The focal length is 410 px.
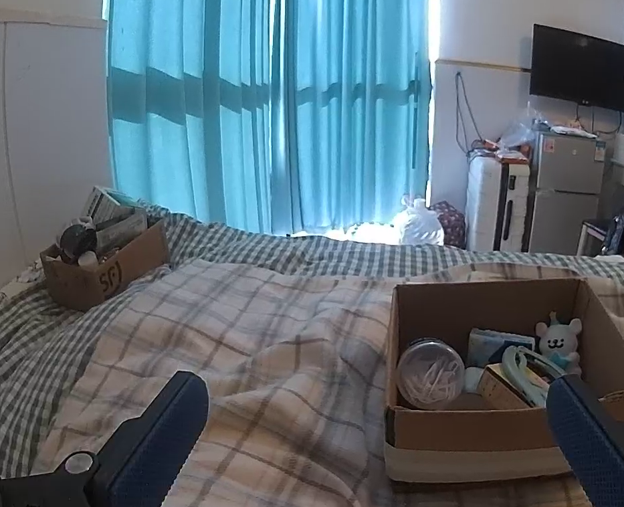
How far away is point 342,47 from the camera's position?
2267mm

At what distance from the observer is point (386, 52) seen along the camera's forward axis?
2240 millimetres

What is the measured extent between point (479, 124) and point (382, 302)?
2014mm

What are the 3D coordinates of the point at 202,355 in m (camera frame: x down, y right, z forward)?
(0.111, -0.123, 0.436)

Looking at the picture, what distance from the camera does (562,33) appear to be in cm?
178.4

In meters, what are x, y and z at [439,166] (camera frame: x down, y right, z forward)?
(-0.521, 0.747, 2.334)

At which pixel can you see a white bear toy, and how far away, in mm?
(560,339), 371 mm

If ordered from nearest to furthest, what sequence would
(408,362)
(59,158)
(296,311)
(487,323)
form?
(408,362), (487,323), (296,311), (59,158)

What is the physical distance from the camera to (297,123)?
245.2 cm

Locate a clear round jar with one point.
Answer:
(431, 380)

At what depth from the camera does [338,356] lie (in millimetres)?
415

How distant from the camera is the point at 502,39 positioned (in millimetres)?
1958

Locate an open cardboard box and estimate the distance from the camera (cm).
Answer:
(473, 433), 25.9 cm

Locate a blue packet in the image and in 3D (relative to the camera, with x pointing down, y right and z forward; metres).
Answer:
(493, 344), at (0.097, 0.191, 0.398)

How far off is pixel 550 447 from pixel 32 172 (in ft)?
3.00

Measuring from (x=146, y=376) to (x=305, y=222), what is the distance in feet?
7.62

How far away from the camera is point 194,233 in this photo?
818mm

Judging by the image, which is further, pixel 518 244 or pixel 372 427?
pixel 518 244

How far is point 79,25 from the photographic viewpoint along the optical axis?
717mm

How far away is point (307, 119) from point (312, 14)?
2.203ft

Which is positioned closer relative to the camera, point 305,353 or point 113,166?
point 305,353
